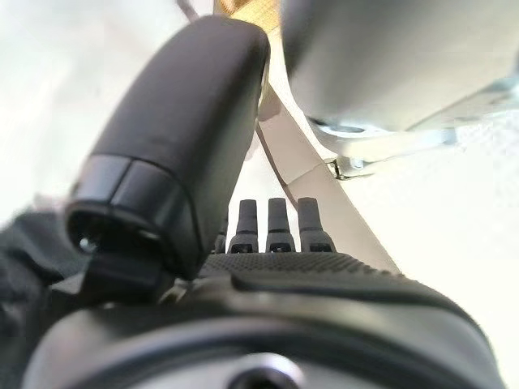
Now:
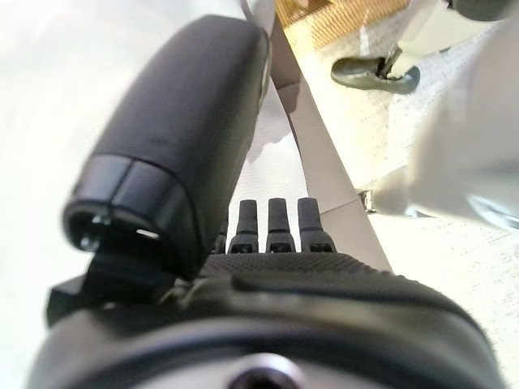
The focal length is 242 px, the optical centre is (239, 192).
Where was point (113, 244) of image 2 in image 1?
on the gripper
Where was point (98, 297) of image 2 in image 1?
on the gripper
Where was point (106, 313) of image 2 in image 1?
on the gripper
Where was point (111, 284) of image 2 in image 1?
on the gripper
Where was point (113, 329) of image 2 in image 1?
on the gripper
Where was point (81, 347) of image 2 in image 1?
on the gripper
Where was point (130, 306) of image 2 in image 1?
on the gripper
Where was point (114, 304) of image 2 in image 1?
on the gripper
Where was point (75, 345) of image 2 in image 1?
on the gripper
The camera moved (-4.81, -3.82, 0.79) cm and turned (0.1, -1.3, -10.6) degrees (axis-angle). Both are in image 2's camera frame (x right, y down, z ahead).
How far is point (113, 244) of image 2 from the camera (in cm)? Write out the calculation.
Same point in image 1: it moves with the camera, so can't triangulate
Depth ≈ 5.3 cm
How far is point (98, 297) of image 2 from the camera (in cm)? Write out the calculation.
Same point in image 1: it moves with the camera, so can't triangulate
Depth ≈ 5.0 cm
